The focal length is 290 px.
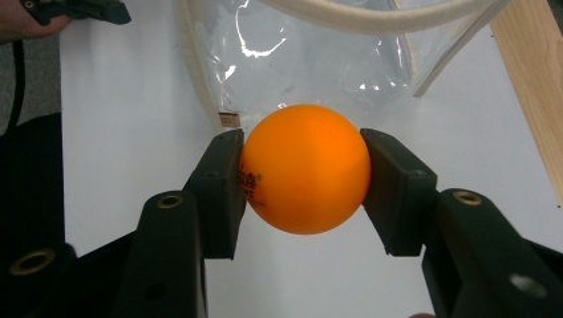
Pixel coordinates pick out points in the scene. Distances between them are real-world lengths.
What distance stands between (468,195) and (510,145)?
30.5 cm

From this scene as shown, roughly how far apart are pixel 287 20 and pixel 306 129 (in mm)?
291

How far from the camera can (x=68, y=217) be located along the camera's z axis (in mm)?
289

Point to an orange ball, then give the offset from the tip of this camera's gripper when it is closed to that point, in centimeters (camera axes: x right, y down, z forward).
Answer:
(304, 170), offset (-0.2, -0.3, -2.8)

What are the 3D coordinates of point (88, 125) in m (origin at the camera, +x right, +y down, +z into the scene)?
(-0.209, -0.036, 0.310)

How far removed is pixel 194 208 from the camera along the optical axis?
7.1 cm

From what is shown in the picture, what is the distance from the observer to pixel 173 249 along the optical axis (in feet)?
0.190

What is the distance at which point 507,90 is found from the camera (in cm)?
31.7

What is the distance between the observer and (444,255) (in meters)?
0.069

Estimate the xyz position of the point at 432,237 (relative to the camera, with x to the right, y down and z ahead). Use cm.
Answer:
(4.0, 2.1, 7.5)

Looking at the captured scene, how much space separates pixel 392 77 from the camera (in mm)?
321

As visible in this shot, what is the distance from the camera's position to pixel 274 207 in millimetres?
89

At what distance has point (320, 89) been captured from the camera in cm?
31.8

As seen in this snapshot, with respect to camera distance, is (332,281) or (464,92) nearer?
(332,281)

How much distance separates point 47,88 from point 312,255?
128.4 cm

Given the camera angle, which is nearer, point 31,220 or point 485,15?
point 485,15

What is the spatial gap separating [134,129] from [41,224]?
0.714 feet

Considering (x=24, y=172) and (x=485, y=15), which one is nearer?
(x=485, y=15)
